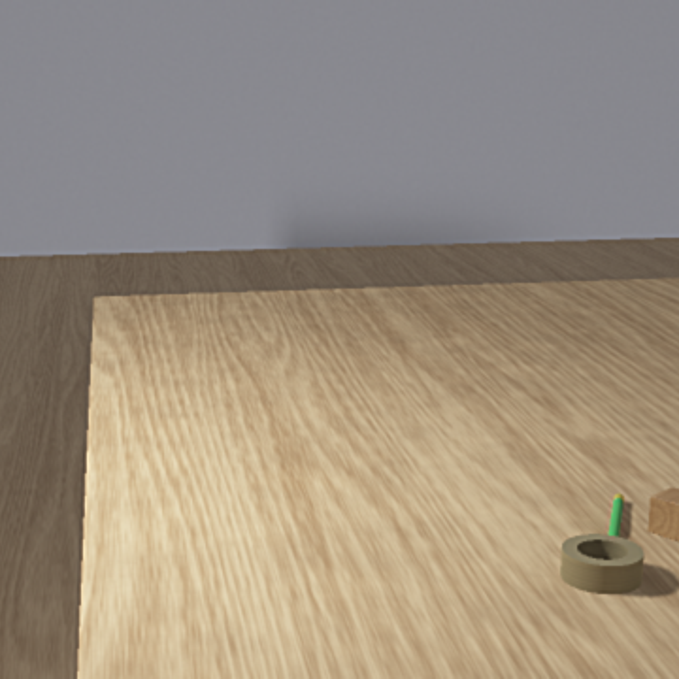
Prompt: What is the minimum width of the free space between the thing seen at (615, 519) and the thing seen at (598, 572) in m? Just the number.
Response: 0.01

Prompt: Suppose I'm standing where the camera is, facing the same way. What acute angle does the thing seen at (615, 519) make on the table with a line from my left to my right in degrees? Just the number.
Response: 76

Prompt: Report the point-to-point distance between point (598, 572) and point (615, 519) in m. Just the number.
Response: 0.11

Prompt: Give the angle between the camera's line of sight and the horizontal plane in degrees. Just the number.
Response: 14

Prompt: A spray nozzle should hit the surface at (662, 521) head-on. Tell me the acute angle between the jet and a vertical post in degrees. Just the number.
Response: 90

